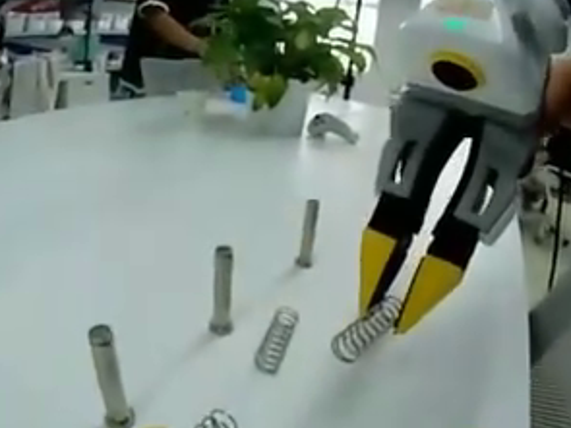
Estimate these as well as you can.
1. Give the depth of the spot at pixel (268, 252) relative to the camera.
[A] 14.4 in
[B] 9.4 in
[A] 14.4 in
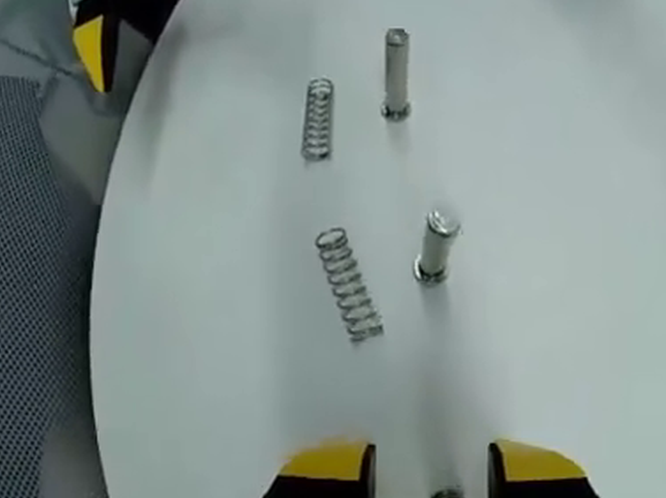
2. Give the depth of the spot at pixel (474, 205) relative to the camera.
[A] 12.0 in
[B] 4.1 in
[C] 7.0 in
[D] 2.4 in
[C] 7.0 in
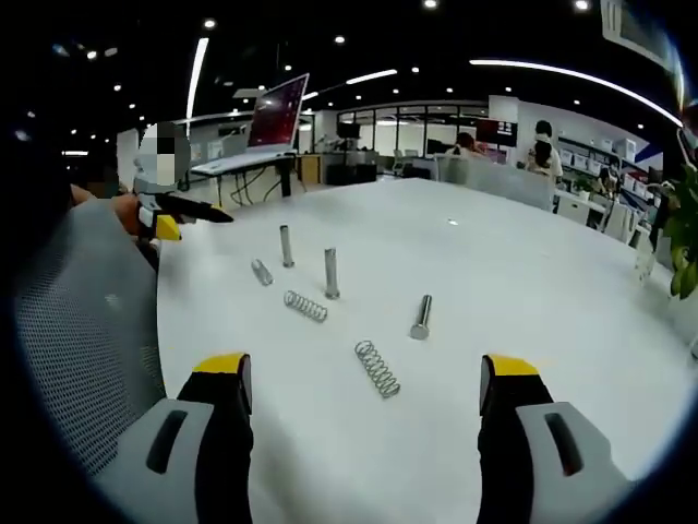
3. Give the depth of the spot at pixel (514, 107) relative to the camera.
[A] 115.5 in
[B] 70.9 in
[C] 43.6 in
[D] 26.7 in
[A] 115.5 in
